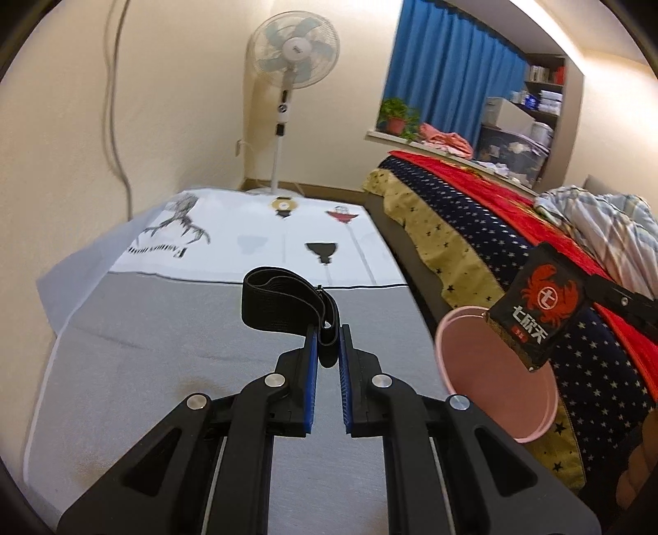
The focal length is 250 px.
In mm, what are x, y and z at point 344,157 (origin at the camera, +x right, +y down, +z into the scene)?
(96, -709, 1510)

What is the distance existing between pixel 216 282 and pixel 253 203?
0.277 meters

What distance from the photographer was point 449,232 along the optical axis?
602 mm

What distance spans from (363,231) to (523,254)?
1.095 ft

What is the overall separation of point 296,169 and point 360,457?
5.120 feet

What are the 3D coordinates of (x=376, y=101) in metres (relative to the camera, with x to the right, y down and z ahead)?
(0.298, -1.041, 1.308)

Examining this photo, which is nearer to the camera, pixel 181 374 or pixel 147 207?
pixel 181 374

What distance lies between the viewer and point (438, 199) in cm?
66.4

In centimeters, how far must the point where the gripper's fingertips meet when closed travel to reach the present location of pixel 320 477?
13.5

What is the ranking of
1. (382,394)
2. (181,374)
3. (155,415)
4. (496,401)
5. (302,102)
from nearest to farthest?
(382,394) → (155,415) → (181,374) → (496,401) → (302,102)

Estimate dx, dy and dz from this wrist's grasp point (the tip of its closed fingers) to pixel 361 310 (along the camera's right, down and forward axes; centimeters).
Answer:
(4.3, 1.9, 19.7)

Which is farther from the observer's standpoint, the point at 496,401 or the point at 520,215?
the point at 520,215

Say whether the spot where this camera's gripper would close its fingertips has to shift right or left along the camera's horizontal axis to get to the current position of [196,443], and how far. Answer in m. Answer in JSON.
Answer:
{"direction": "left", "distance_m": 0.034}

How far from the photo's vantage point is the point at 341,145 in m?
1.461

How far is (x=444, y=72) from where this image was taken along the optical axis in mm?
1629

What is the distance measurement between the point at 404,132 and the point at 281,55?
109.8 centimetres

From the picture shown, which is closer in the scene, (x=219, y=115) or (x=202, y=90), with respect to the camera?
(x=202, y=90)

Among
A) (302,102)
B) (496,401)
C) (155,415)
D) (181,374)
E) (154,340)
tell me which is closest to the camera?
(155,415)

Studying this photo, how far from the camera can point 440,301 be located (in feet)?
2.021

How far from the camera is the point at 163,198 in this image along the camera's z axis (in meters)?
0.465

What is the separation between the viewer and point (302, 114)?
1294 millimetres

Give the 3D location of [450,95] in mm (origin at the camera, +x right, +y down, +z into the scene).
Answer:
(1144, -1630, 1770)

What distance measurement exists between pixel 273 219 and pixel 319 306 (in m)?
0.413

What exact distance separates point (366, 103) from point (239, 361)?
5.182 feet

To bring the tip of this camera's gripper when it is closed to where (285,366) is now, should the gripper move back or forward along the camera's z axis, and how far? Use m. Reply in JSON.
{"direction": "back", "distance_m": 0.041}

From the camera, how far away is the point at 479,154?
2.079m

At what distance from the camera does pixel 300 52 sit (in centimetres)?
82.6
